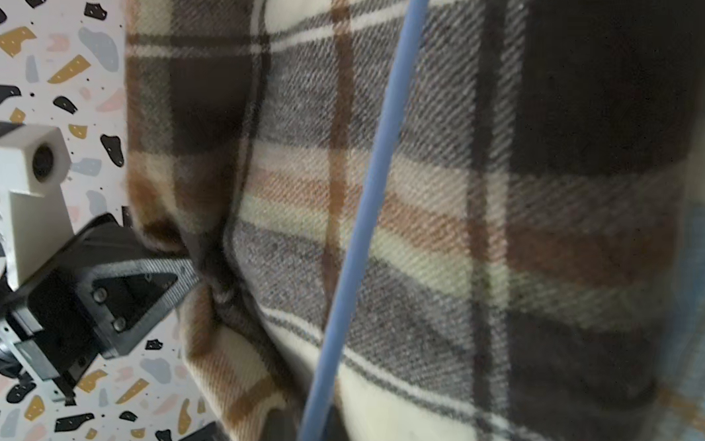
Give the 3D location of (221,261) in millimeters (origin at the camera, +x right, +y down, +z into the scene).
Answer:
(-69, 19, 228)

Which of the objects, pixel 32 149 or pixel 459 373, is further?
pixel 32 149

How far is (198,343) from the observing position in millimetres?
240

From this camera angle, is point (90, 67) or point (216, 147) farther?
point (90, 67)

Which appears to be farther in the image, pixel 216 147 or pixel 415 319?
pixel 216 147

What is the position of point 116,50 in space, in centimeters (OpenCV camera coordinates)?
(-33.5, -22.3, 57.7)

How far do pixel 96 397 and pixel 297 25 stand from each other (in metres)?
0.78

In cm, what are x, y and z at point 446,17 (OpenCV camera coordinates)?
(2.1, -4.3, 10.1)

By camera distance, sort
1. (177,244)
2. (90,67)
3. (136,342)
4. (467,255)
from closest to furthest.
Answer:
1. (467,255)
2. (177,244)
3. (136,342)
4. (90,67)

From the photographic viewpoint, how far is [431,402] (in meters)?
0.13

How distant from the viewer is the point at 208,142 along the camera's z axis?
0.20 meters

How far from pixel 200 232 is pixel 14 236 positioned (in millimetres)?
111

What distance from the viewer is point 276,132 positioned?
170 millimetres

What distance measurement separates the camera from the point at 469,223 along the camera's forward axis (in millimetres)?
115

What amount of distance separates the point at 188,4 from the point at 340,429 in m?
0.16

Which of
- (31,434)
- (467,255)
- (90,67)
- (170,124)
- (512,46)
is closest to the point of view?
(512,46)

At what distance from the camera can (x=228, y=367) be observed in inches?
9.07

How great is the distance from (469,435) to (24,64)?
2.180 feet

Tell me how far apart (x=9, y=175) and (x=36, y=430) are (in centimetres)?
66.9

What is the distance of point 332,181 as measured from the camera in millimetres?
148

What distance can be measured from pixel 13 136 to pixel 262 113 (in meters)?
0.15

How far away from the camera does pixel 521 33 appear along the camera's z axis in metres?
0.09

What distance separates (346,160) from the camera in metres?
0.14
